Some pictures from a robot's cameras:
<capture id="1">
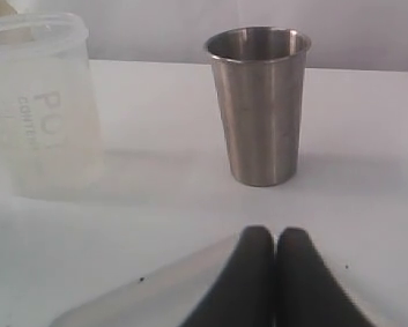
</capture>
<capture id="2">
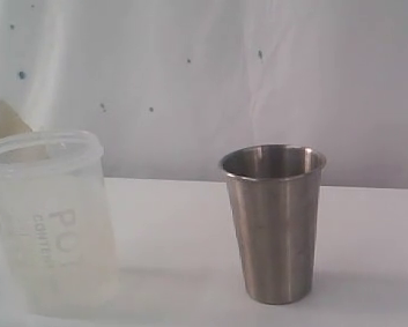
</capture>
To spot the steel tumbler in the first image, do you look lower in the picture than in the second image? No
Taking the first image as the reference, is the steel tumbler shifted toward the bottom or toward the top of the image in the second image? Toward the bottom
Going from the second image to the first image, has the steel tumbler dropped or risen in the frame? Risen
